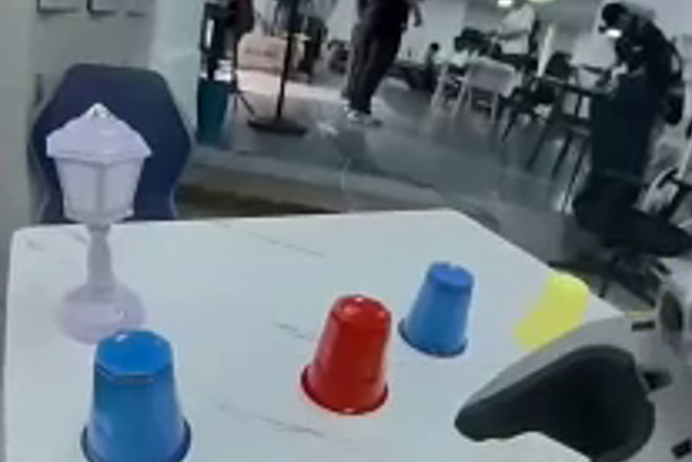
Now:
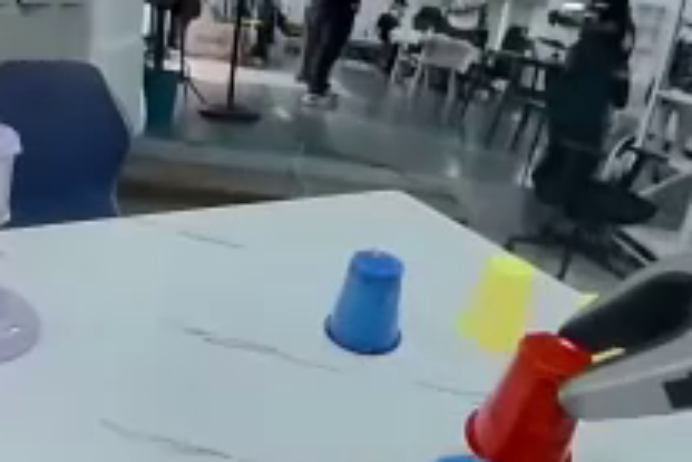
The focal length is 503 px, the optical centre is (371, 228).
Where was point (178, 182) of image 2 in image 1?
[227, 189]
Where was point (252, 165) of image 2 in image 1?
[300, 177]
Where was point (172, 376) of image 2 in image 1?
[267, 364]
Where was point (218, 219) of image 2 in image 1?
[293, 227]
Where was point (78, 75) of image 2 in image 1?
[142, 81]
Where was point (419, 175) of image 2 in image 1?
[462, 196]
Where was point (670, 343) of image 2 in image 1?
moved
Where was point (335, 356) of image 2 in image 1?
[409, 355]
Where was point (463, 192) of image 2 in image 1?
[503, 215]
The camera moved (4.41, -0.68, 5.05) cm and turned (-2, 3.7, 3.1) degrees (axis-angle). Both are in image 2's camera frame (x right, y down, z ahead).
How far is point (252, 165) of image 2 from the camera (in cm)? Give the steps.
Same point in image 1: (300, 177)
Lens distortion: small
With the camera's turn undone = (300, 177) rotated by (2, -3.7, -3.1) degrees = (263, 163)
Disparity in x = 263 - 252 = 11 px
Pixels from centre = 263 - 371 = -108 px
Depth = (focal length · move right - pixels from centre · move ahead) / disparity = (503 · 4.41 - (-108) · 5.05) / 11 = (2218.23 - (-545.4)) / 11 = 2763.63 / 11 = 251.2 cm
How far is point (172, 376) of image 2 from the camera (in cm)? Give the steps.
Same point in image 1: (267, 364)
Lens distortion: too large to triangulate
Estimated depth ≈ 36.9 cm
